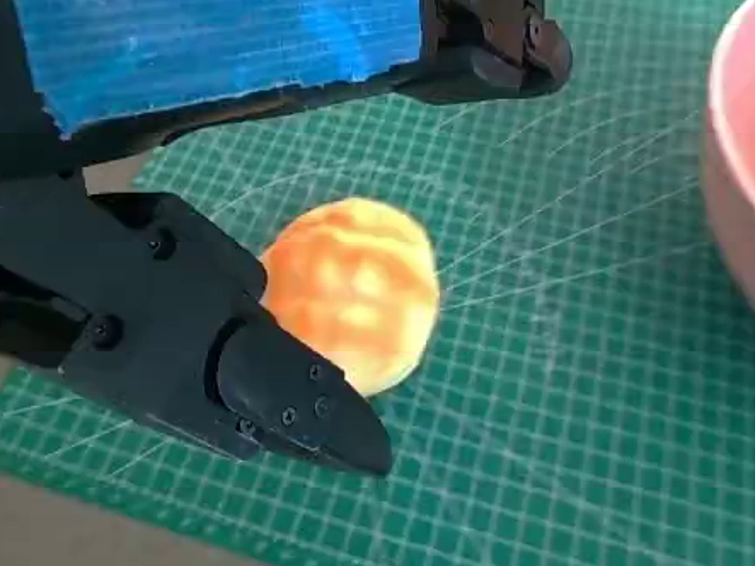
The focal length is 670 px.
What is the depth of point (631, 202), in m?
0.315
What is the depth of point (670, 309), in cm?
28.3
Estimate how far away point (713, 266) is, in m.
0.294
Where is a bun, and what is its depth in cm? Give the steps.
Location: (350, 290)
Endpoints: (290, 224), (428, 340)
Apparent size = sqrt((428 - 290)^2 + (340 - 224)^2) = 180 px
Real size ≈ 7.1 cm
Distance = focal length * real size / apparent size = 670 * 7.1 / 180 = 26.4 cm
